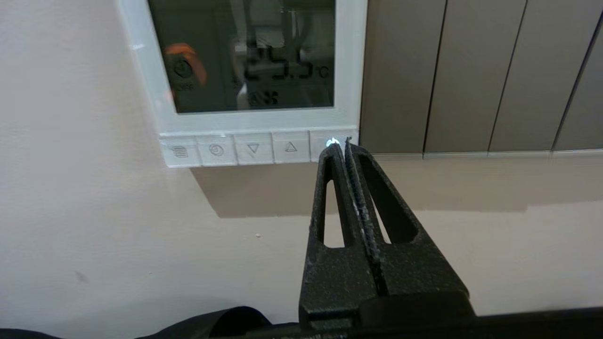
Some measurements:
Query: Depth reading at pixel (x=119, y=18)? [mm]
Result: 113 millimeters
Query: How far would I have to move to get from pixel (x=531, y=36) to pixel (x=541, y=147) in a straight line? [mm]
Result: 47 millimeters
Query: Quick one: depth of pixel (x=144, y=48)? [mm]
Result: 104 millimeters
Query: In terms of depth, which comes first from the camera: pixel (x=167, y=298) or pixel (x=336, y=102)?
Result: Pixel (x=336, y=102)
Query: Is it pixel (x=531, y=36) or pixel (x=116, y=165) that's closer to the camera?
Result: Pixel (x=531, y=36)
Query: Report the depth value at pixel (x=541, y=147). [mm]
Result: 127 millimeters
